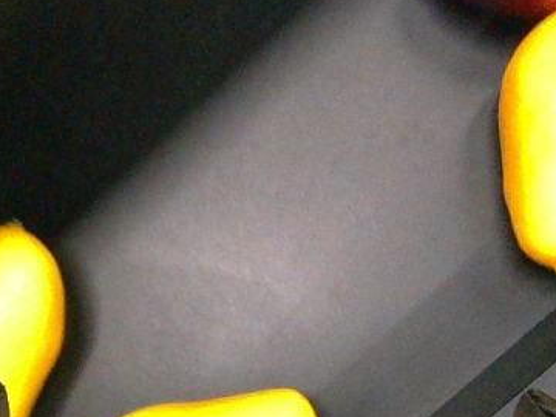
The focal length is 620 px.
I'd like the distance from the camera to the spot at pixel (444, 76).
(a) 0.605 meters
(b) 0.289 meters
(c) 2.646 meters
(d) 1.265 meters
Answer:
b
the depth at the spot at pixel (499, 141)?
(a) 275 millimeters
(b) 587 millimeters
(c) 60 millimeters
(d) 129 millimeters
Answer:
a
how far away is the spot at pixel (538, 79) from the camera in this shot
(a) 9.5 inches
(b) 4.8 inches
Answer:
a
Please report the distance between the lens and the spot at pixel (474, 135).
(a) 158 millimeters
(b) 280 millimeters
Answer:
b
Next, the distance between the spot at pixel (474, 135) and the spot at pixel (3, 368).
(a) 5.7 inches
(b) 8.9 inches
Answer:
b
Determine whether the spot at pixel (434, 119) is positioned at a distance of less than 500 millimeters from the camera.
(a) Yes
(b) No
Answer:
a
